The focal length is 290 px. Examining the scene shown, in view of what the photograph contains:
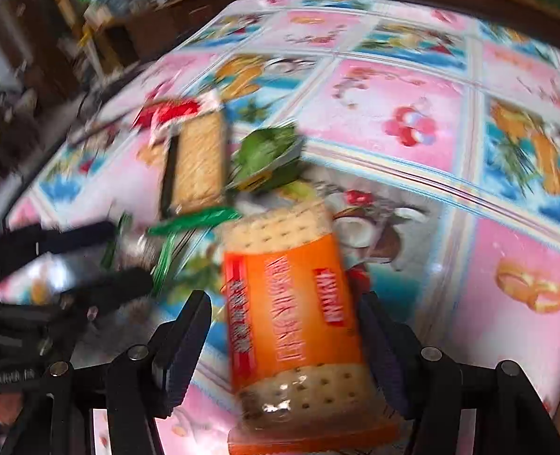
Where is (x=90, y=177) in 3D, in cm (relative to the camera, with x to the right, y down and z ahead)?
(-19.2, -4.9, 24.5)

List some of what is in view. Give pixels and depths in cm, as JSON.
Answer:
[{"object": "orange cracker pack", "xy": [297, 310], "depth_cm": 11.4}]

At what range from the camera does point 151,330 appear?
14.7cm

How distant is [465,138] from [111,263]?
270mm

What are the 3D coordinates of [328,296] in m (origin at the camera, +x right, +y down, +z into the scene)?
(0.020, 0.029, 0.115)

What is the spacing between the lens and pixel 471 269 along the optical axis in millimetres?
126

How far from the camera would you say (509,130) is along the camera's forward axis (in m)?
0.17

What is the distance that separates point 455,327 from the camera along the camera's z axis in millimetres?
114

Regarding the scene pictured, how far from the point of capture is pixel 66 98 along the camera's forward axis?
2440 millimetres

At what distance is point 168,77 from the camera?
0.33 m

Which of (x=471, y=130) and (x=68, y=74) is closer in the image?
(x=471, y=130)

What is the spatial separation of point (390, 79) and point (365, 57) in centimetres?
5.2

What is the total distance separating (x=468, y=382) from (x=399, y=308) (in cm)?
6.6

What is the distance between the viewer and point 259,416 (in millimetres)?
91

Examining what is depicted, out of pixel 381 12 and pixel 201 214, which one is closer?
pixel 201 214

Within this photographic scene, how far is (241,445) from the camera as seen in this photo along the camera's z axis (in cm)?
8.6

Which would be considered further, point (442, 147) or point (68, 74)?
point (68, 74)

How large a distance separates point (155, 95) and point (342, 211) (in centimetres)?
28.5
